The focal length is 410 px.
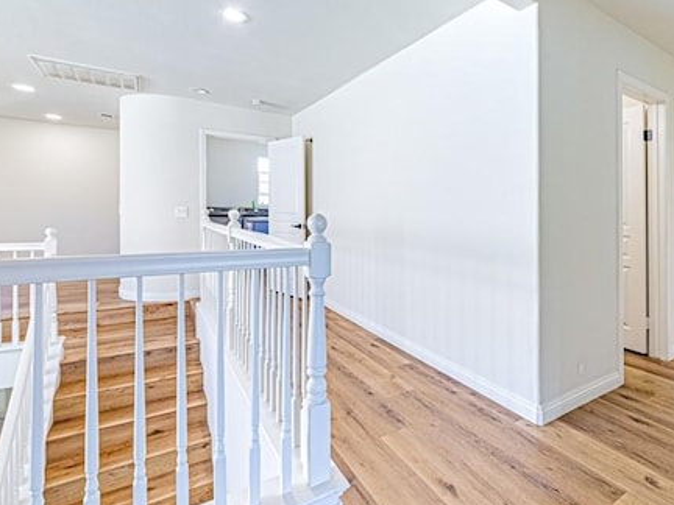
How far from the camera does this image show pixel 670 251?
2.83 m

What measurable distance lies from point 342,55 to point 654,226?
286 centimetres

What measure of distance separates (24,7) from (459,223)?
3162mm

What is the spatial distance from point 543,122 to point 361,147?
6.80 feet

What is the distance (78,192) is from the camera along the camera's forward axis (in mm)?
6936

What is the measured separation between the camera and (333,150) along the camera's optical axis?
4504mm

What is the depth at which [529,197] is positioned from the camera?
7.05 ft

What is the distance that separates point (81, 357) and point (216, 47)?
106 inches

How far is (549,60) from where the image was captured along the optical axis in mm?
2109

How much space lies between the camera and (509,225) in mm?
2297

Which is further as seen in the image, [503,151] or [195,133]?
[195,133]

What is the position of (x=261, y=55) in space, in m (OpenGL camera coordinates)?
(-0.60, 1.65, -3.48)

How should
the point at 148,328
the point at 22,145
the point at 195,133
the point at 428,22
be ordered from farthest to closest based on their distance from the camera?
the point at 22,145 > the point at 195,133 > the point at 148,328 > the point at 428,22

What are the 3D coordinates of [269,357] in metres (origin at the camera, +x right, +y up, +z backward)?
(-0.32, -0.52, -2.11)

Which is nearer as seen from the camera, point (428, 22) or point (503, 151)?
point (503, 151)

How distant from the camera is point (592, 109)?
231 centimetres

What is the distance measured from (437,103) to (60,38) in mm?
2906

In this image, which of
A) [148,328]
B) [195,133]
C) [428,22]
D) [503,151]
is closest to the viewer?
[503,151]

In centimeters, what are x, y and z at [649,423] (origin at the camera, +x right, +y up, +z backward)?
(175, -95, -208)

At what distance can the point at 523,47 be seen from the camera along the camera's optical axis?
214 centimetres

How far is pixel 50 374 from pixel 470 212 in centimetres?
310

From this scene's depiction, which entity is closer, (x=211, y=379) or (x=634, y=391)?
(x=634, y=391)

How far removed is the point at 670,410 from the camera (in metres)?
2.19
